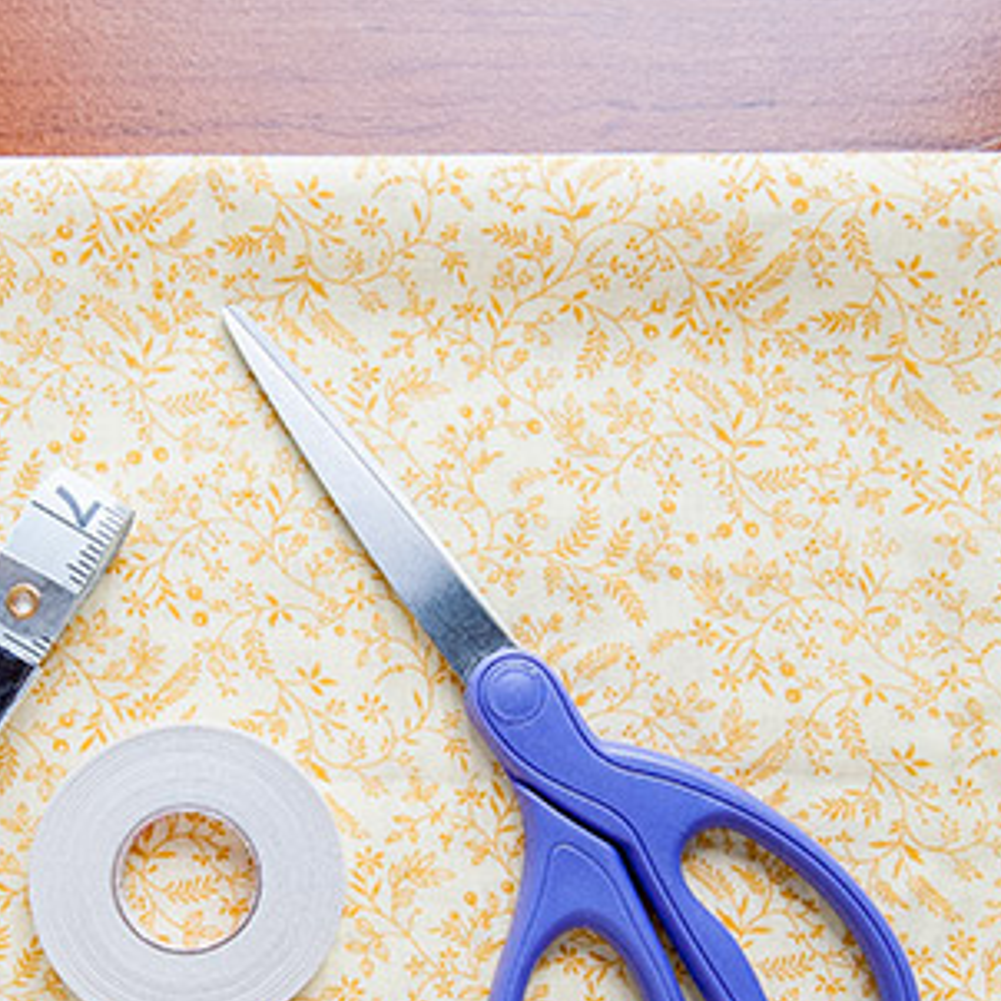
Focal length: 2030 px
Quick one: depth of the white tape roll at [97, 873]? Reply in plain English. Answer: From where the picture was taken, the white tape roll at [97, 873] is about 421 mm away.
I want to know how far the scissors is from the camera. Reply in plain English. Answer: The scissors sits 427 mm from the camera.
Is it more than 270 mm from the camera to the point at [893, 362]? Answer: Yes.
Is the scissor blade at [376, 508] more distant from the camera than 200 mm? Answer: Yes.
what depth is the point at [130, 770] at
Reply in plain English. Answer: Measured from the camera, the point at [130, 770] is 423 mm away.
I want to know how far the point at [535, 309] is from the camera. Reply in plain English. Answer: From the lens, the point at [535, 309] is about 438 mm away.
